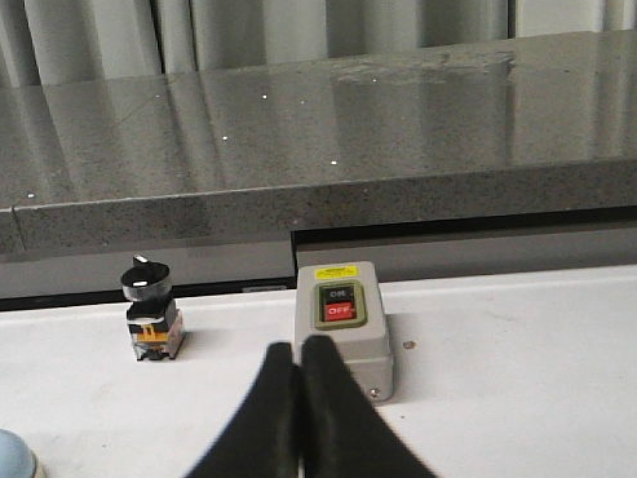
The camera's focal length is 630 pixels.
Compute the depth of the spot at pixel (297, 257) in camera coordinates. (in meters) Roughly is fine. Format: JSON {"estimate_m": 0.55}
Give the depth of the spot at pixel (438, 419) relative to the camera. (in meters) Roughly is fine. Format: JSON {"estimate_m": 0.39}
I want to know how far the spot at pixel (297, 257) is from the spot at pixel (574, 302). (in meters) Roughly is fine. Format: JSON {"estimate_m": 0.22}
From where this photo was taken, how far away is the spot at pixel (585, 211) (meters)? Roughly is fine. Format: JSON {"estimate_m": 0.53}
